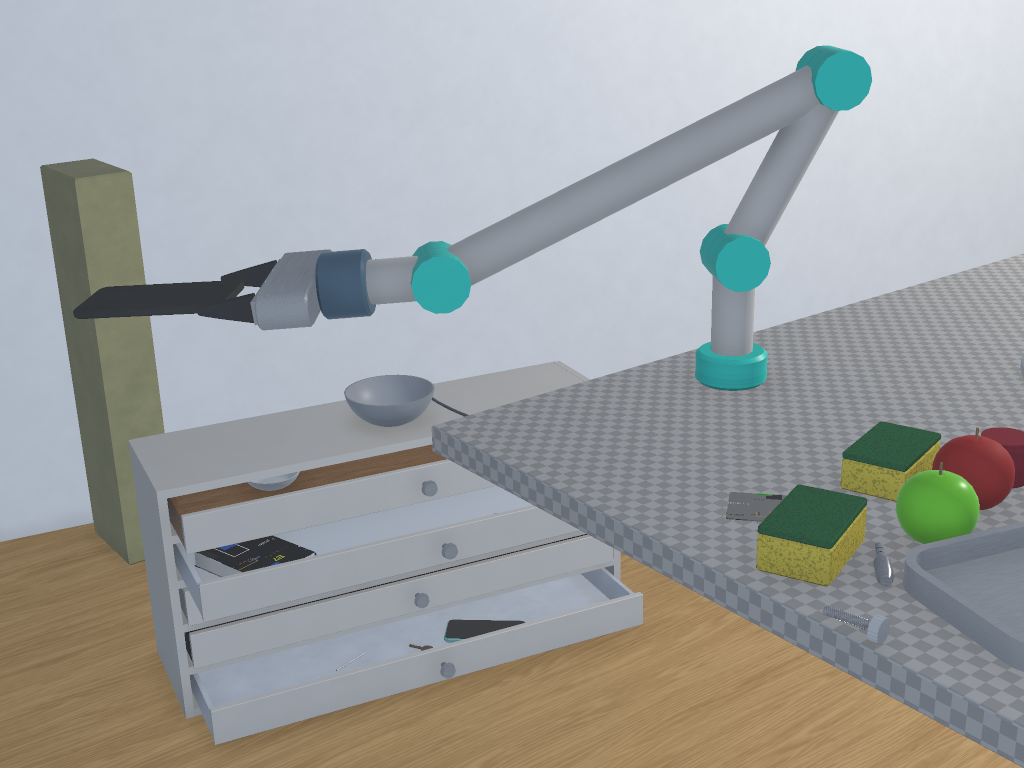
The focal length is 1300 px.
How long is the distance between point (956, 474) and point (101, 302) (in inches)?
32.99

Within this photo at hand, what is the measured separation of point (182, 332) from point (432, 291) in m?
1.820

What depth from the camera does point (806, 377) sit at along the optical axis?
1.427 m

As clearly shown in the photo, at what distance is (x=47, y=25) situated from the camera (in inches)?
104.47

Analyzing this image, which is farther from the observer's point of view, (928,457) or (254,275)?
(254,275)

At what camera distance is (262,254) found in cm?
299.4

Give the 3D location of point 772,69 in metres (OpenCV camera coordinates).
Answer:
(0.690, -0.833, 3.450)

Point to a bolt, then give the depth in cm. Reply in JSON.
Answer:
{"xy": [872, 626], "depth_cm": 90.5}

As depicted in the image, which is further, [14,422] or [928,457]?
[14,422]

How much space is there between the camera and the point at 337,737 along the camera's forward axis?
219.9 centimetres

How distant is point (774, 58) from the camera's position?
3.442m

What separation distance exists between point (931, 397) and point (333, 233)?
193.4 centimetres

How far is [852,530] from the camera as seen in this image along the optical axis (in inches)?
40.14

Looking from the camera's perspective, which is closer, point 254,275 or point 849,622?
point 849,622

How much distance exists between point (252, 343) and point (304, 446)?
2.733 feet

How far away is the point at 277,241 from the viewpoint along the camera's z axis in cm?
300.1

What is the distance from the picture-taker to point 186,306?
4.219ft

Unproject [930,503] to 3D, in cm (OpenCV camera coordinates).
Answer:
(32.7, 9.3, 101.8)

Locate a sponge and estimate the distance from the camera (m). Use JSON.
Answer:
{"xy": [811, 534], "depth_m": 0.988}
